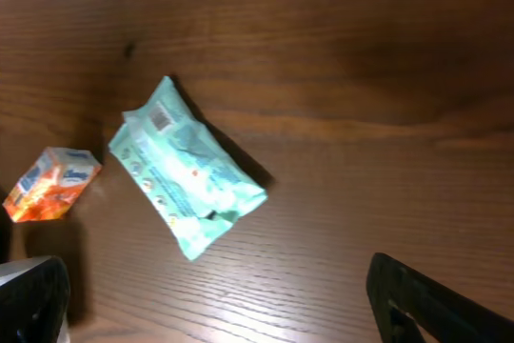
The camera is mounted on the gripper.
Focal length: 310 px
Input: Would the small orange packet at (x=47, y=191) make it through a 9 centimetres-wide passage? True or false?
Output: true
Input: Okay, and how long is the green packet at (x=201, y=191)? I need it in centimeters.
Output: 12.9
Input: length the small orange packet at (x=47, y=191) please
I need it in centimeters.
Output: 7.9
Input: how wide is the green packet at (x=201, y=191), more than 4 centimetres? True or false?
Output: true
